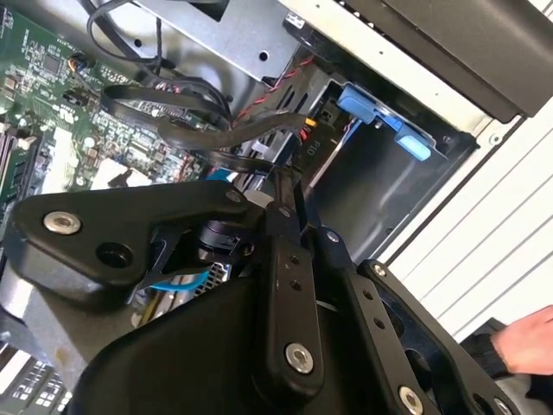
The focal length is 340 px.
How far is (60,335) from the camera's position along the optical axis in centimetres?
6.4

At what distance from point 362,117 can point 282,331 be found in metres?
0.104

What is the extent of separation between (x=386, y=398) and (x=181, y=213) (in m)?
0.065

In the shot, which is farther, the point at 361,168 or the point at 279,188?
the point at 361,168

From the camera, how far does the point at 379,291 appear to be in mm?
110

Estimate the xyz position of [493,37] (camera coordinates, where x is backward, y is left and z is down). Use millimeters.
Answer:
(-124, -80, -62)

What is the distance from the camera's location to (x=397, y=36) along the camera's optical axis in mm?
123

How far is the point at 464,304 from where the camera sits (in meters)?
0.391

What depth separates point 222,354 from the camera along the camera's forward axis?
0.068m

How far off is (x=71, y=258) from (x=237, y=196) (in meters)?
0.058

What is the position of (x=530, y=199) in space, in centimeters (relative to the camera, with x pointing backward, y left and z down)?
(-32.5, -24.5, -0.6)

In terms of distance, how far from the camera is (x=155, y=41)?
27.0 cm

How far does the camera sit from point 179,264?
0.336ft

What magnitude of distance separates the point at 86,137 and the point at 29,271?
0.870ft

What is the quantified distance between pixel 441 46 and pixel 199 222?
0.107 meters

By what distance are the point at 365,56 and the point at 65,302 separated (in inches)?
4.77

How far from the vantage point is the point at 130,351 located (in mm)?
60

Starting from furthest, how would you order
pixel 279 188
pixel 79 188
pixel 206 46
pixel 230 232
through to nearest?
pixel 79 188, pixel 206 46, pixel 279 188, pixel 230 232

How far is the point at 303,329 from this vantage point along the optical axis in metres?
0.073

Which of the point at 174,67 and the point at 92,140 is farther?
the point at 92,140

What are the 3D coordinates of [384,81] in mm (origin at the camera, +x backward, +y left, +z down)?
(-143, -46, -52)

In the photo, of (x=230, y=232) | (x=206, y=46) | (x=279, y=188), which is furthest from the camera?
(x=206, y=46)

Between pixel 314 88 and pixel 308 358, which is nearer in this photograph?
pixel 308 358
